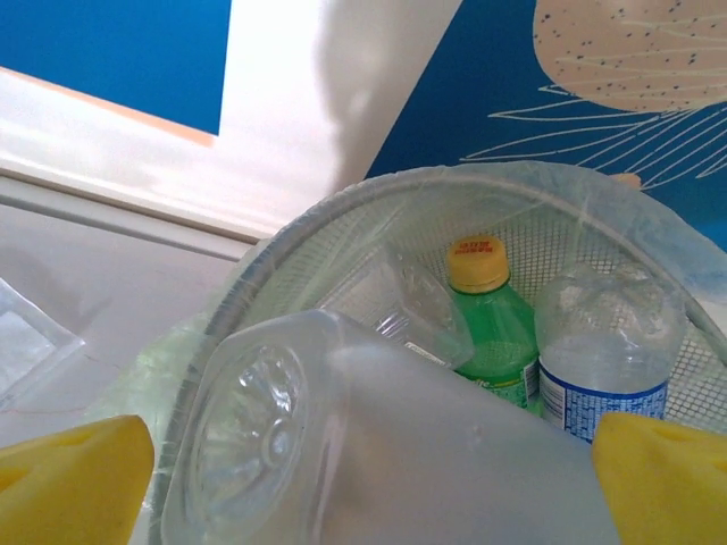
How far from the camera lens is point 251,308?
0.476 ft

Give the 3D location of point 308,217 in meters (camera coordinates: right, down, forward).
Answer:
(-0.021, -0.020, 0.165)

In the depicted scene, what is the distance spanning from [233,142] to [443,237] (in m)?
0.221

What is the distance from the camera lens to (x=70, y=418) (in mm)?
349

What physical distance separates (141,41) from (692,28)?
13.11 inches

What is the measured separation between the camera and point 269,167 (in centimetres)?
38.4

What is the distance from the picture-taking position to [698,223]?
0.384 metres

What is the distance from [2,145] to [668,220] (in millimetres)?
516

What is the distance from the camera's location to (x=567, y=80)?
281 millimetres

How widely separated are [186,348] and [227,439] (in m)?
0.030

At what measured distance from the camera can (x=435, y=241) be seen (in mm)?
224

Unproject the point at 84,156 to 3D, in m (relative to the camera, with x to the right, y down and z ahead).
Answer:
(-0.252, -0.104, 0.399)

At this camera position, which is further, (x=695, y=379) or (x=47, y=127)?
(x=47, y=127)

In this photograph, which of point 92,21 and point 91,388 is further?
point 91,388

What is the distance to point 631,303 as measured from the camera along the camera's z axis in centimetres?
22.7

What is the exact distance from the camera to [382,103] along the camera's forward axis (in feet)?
1.030

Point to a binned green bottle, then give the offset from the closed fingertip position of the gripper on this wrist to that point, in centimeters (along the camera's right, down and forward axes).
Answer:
(491,335), offset (6.7, -0.1, 14.6)

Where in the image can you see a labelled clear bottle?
(602, 363)

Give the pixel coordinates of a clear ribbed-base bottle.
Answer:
(341, 443)
